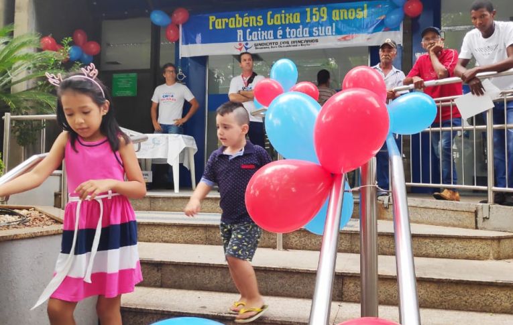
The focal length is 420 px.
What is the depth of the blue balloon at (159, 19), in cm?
702.0
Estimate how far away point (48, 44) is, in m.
6.789
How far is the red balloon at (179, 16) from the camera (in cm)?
694.5
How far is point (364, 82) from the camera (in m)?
1.646
